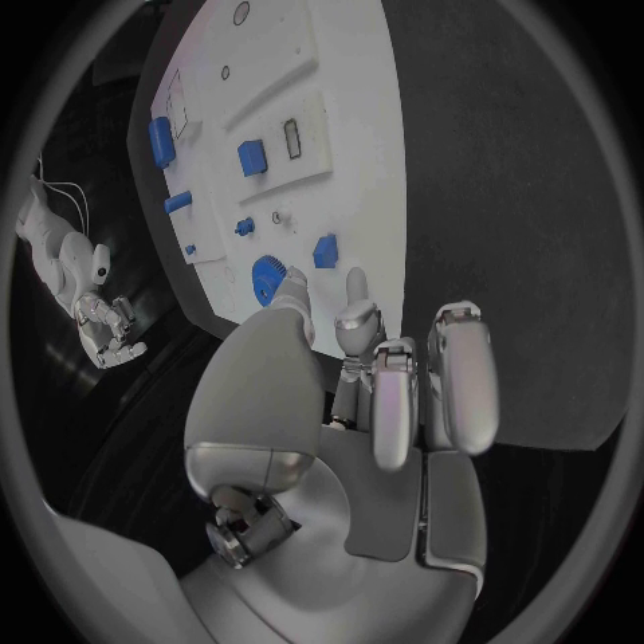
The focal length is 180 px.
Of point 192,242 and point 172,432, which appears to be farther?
point 172,432

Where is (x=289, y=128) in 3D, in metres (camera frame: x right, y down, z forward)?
(-0.026, -0.115, 0.102)

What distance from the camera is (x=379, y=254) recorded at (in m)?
0.131

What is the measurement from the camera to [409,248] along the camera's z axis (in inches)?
4.77

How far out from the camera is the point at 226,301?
0.296m

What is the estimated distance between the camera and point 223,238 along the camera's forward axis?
213 millimetres

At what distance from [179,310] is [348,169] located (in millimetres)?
1264

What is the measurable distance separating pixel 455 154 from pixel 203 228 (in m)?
0.284

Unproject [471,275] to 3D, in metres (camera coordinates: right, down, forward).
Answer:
(0.108, -0.028, 0.106)

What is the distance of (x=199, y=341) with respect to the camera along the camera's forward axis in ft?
3.215

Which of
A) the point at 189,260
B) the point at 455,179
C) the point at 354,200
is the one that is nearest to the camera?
the point at 455,179

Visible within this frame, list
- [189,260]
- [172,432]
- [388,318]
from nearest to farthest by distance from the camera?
[388,318] → [189,260] → [172,432]

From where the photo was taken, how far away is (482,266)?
0.324 feet

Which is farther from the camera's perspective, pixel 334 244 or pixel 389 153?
pixel 334 244

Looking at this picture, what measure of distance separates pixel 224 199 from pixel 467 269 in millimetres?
248

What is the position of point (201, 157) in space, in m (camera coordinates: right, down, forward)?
(-0.153, -0.165, 0.159)

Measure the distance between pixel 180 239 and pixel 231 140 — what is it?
20.2 centimetres

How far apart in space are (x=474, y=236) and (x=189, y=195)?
308mm

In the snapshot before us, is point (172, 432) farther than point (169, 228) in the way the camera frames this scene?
Yes

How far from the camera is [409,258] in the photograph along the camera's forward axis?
125mm

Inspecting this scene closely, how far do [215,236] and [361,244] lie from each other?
0.195 m

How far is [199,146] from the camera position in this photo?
152mm

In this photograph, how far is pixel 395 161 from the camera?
0.307 feet
